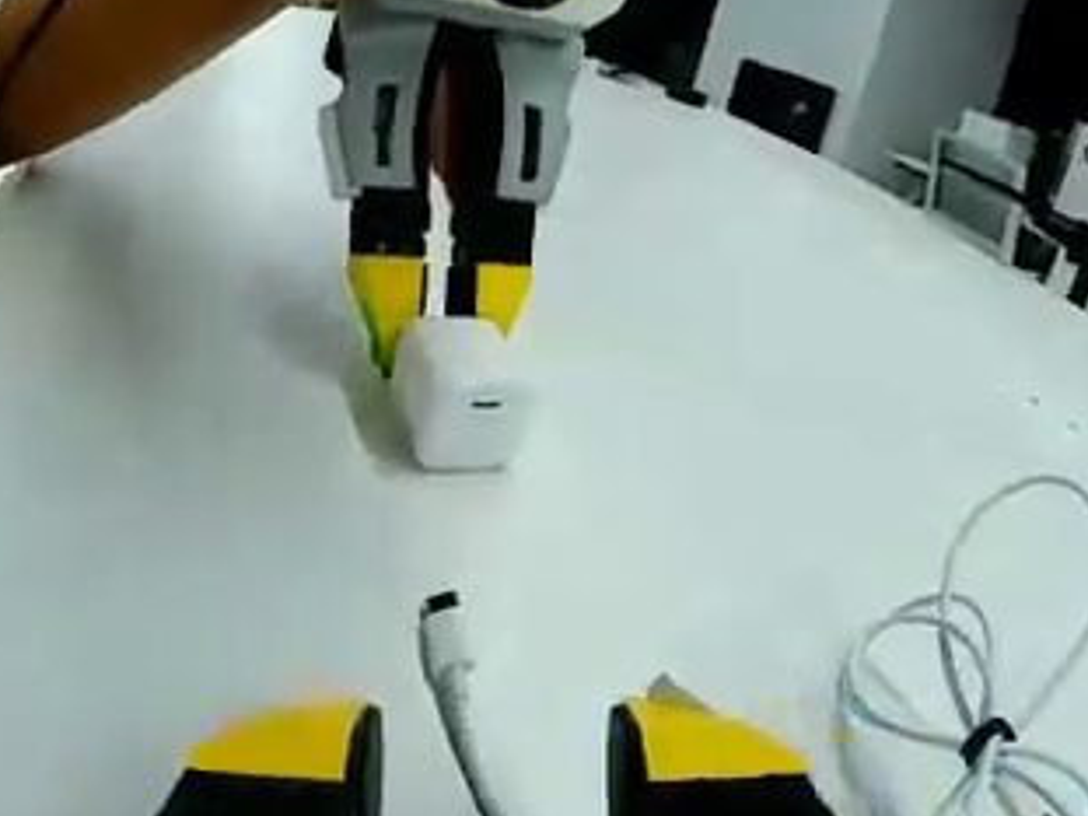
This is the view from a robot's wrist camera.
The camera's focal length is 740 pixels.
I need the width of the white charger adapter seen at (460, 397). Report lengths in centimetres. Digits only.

4.2

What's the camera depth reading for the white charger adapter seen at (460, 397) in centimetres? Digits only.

21.1

